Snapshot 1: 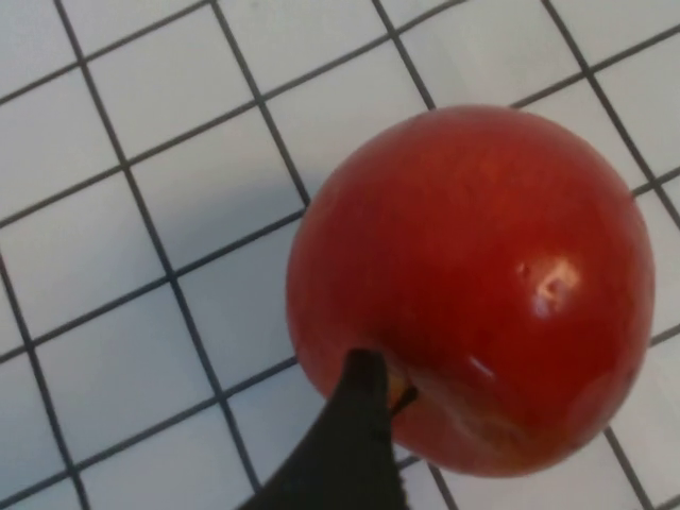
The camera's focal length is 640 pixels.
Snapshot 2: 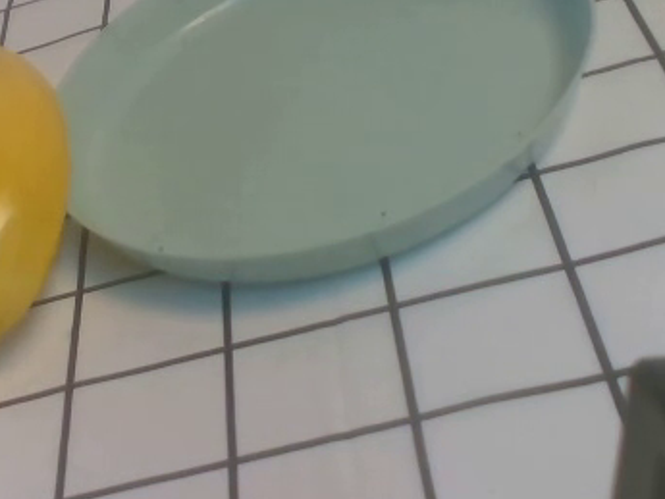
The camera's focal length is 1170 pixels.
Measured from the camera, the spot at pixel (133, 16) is 47 cm away.
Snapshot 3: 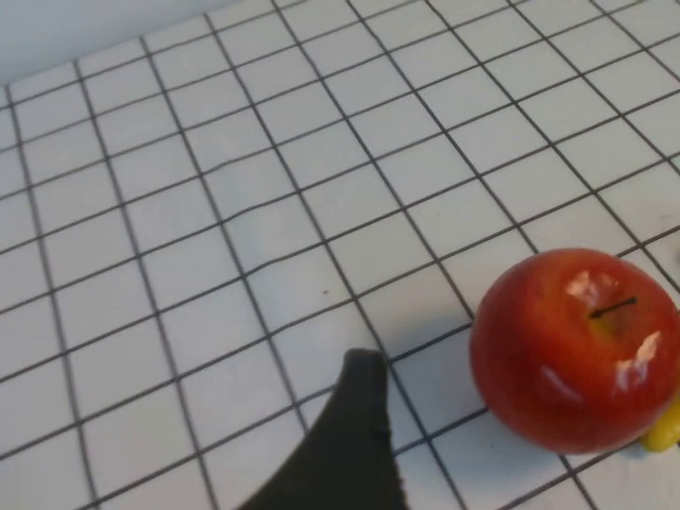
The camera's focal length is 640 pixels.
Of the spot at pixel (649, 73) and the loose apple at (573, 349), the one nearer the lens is the loose apple at (573, 349).
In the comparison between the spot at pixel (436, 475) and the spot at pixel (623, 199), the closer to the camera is the spot at pixel (436, 475).
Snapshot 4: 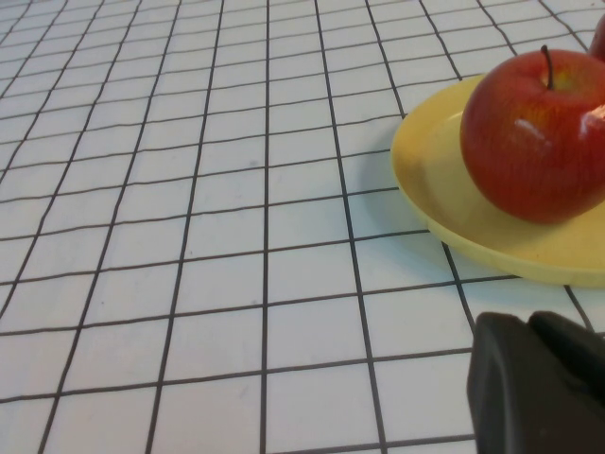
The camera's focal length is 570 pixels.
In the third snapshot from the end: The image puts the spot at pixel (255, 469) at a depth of 31 cm.
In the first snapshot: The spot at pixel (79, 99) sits 22 cm from the camera.
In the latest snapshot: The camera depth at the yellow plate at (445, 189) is 33 cm.
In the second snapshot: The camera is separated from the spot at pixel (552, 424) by 29 cm.
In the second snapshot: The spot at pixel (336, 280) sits 35 cm from the camera.
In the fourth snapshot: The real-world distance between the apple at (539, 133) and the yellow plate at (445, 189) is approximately 9 cm.
